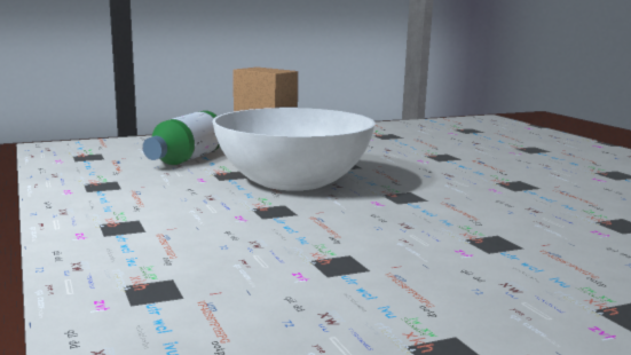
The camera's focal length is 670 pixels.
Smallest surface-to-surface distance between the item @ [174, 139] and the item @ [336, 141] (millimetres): 61 millimeters
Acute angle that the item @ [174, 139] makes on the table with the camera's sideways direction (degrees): 68 degrees
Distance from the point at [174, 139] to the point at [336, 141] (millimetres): 247 millimeters
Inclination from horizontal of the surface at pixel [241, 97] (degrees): 90 degrees
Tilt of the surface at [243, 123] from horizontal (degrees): 74 degrees
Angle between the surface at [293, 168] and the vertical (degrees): 32 degrees
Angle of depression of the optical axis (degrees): 15 degrees
